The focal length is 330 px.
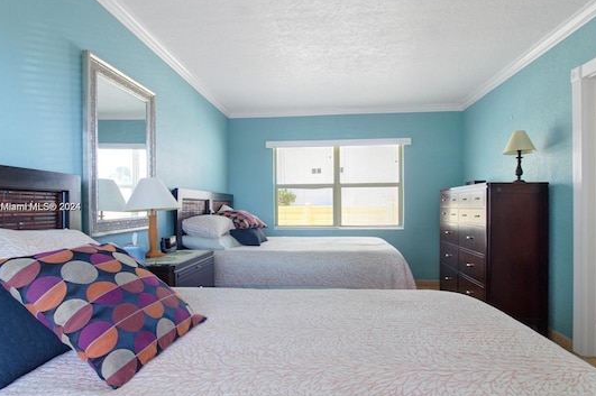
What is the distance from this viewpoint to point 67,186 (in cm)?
174

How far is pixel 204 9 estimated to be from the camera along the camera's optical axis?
2319 mm

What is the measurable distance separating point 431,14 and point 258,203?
327 cm

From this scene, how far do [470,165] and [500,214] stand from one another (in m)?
1.72

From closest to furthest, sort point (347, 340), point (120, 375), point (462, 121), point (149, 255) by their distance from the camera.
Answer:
point (120, 375) → point (347, 340) → point (149, 255) → point (462, 121)

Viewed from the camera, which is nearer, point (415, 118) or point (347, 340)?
point (347, 340)

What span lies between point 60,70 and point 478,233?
3355 millimetres

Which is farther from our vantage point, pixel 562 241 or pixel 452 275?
pixel 452 275

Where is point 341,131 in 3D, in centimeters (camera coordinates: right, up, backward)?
(63, 95, -481)

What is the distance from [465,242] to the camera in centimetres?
339

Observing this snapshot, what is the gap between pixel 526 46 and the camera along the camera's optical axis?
2.97 meters

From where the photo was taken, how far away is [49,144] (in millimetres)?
1690

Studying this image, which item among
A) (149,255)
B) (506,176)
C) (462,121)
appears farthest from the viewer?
(462,121)

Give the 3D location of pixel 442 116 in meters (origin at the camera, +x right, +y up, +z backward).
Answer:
(2.01, 1.13, -4.67)

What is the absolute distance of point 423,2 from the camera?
2.28 meters

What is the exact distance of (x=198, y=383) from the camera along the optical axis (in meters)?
0.79

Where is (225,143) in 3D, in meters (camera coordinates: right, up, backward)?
(-1.05, 0.79, -4.82)

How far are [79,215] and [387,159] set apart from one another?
403 centimetres

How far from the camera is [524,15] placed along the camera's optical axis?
2.47 meters

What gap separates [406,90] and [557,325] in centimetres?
280

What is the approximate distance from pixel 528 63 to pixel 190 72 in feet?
10.7

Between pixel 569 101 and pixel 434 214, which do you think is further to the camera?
pixel 434 214

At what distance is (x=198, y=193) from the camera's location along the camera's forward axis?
3.51 m
